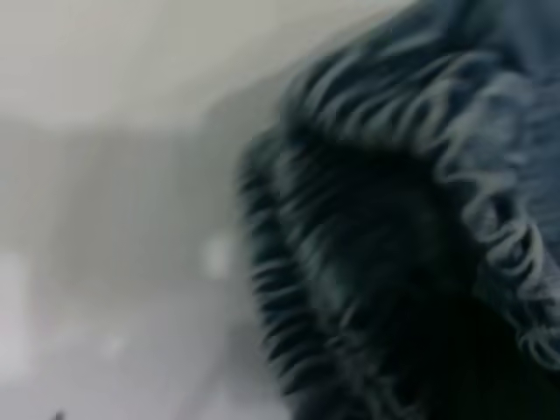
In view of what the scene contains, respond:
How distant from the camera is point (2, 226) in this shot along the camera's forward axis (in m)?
0.131

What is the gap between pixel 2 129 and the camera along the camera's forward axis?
0.135 metres
